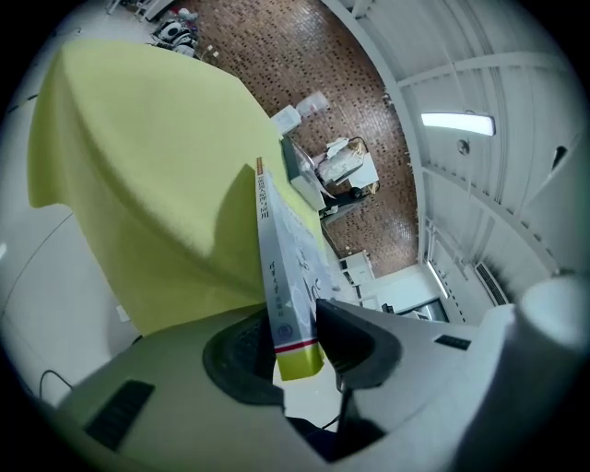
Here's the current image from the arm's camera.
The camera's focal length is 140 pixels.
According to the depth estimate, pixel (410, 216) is 2.8 metres from the camera.
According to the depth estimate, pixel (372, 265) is 4.0 metres from the camera.
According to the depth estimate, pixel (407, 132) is 1.8 metres from the camera.
